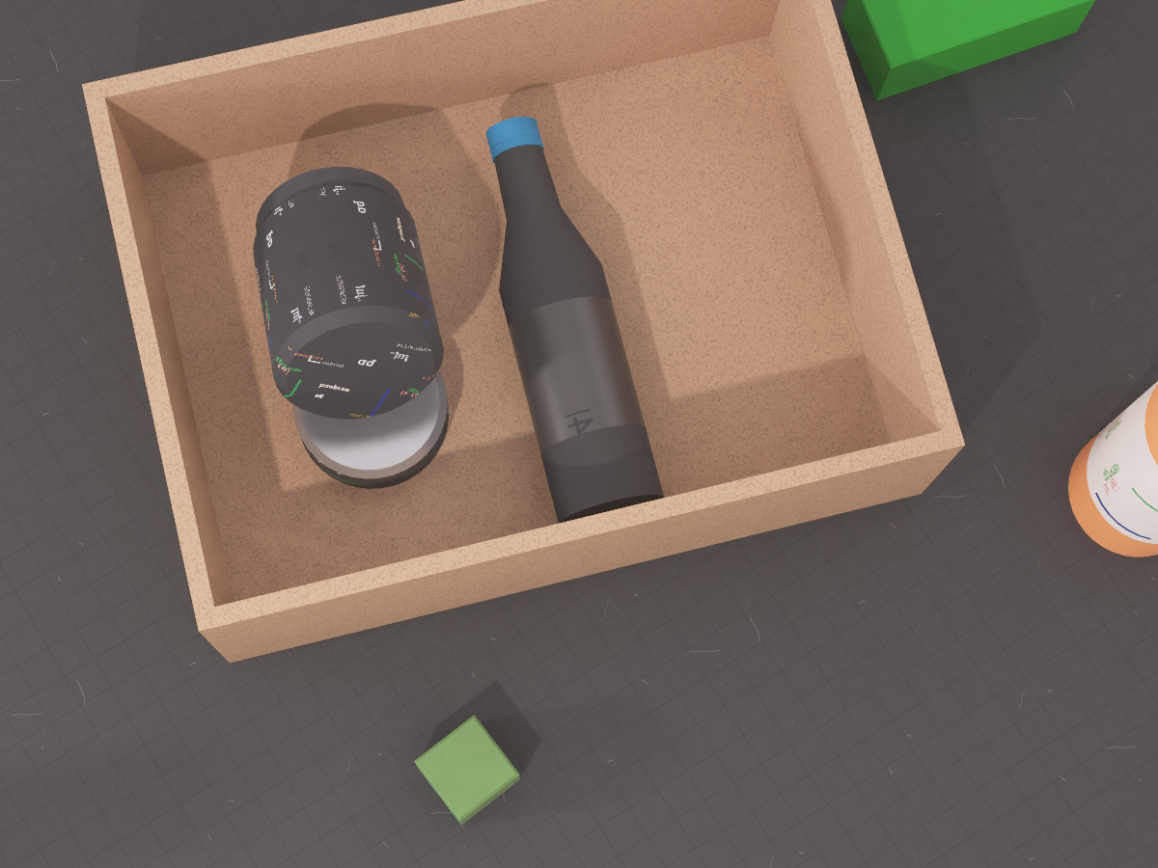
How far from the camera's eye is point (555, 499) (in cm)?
115.9

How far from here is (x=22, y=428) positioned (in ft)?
3.938

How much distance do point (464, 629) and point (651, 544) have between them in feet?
0.393

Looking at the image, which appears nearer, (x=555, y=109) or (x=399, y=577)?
(x=399, y=577)

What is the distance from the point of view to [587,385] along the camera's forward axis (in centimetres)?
115.1

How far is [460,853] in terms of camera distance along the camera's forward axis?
3.781ft

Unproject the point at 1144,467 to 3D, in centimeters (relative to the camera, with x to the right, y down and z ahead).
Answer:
(28.7, 1.7, 107.8)

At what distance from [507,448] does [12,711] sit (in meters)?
0.308

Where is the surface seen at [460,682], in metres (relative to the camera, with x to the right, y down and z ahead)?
(-0.065, 0.137, 1.174)

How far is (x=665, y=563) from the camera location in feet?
3.916

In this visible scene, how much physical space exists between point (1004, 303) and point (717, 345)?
0.559ft

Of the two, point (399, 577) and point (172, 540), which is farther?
point (172, 540)

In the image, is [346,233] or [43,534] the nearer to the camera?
[346,233]

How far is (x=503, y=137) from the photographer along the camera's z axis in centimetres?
120.2

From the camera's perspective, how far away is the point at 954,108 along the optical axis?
49.77 inches

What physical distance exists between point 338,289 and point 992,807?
1.494 ft

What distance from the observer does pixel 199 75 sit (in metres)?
1.126

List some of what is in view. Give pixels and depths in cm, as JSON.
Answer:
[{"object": "bottle", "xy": [566, 341], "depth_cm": 115.7}, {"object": "jar", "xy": [344, 294], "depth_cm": 108.0}]
